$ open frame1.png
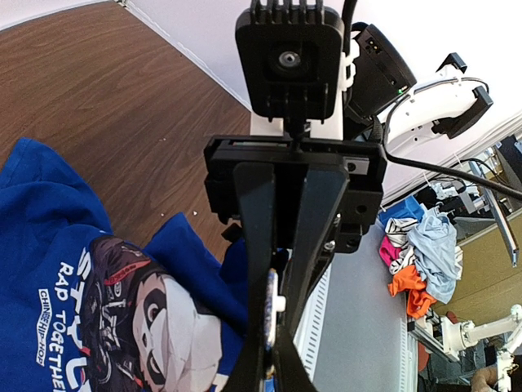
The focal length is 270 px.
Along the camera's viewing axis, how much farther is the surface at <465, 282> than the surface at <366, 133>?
2116 mm
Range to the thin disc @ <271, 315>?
83 mm
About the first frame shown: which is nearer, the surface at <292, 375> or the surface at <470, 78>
The surface at <292, 375>
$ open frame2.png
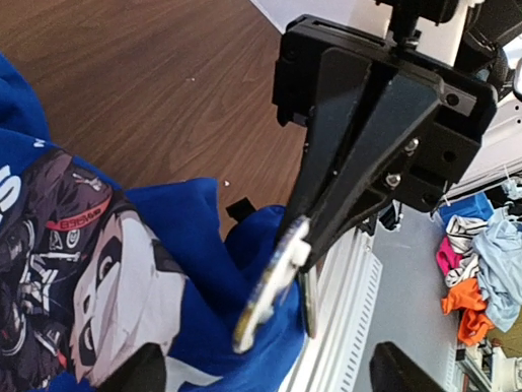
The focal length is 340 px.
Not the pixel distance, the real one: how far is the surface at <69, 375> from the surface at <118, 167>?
212 mm
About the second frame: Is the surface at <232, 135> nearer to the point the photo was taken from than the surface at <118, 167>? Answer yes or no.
No
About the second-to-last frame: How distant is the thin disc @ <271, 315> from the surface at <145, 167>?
374 mm
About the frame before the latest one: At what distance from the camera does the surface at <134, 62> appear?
477 mm
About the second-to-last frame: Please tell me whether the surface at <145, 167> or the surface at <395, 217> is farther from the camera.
The surface at <395, 217>
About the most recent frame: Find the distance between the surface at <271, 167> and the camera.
455 mm
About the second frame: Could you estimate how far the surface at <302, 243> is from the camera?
97 mm
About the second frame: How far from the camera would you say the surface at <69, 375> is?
141 mm
